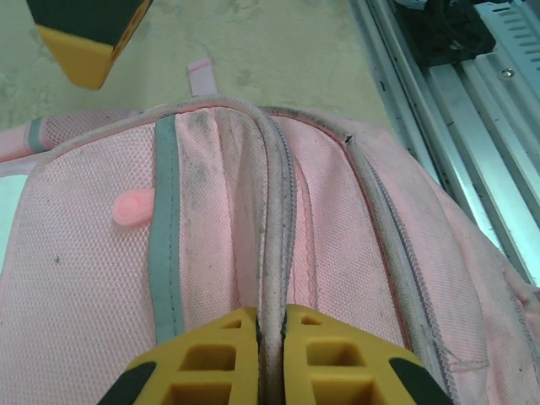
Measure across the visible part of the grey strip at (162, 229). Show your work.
Physical size: about 1.1 cm
Edges: (150, 230), (179, 229)
Size in the image = sqrt((179 - 150)^2 + (230 - 229)^2) = 29 px
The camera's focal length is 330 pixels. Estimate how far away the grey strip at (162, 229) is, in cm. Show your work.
Distance = focal length * physical size / size in the image = 330 * 1.1 / 29 = 12.5 cm
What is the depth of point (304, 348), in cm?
6.7
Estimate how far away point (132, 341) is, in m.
0.115
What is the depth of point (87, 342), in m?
0.118
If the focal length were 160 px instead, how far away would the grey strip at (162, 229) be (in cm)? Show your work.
Distance = focal length * physical size / size in the image = 160 * 1.1 / 29 = 6.1 cm
